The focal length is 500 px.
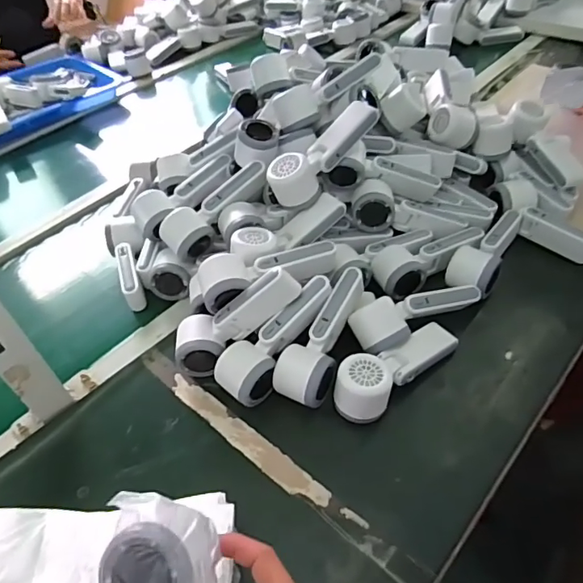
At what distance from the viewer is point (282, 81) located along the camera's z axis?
30.25 inches

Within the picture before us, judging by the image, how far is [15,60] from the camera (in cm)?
128.6

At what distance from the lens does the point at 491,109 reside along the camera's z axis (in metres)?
0.805

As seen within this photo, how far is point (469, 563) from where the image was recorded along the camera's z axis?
3.436ft

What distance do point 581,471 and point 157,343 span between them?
901 millimetres

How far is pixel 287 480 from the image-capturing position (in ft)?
1.650

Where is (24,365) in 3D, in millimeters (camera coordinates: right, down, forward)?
(-274, 76, 510)

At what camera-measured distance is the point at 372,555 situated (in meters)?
0.447

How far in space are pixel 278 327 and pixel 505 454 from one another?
26.5 cm

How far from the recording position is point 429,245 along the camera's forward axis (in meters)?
0.657

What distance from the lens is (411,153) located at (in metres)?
0.744

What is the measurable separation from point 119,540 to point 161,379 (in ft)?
1.002

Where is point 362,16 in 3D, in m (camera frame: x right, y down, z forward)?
(0.180, -0.700, 1.265)

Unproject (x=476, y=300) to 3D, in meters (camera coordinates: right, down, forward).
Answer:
(0.228, 0.011, 0.615)

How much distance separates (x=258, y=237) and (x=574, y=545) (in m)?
0.880

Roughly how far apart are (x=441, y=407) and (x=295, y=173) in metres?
0.330

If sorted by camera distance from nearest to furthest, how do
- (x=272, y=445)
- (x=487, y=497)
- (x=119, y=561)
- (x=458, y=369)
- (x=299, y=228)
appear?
(x=119, y=561), (x=487, y=497), (x=272, y=445), (x=458, y=369), (x=299, y=228)

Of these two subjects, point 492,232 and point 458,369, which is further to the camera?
point 492,232

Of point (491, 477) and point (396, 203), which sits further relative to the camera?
point (396, 203)

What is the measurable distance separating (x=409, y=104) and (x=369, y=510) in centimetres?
55.2

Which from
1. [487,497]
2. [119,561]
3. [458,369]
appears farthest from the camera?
[458,369]

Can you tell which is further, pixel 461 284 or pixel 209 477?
pixel 461 284

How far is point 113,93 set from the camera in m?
1.151
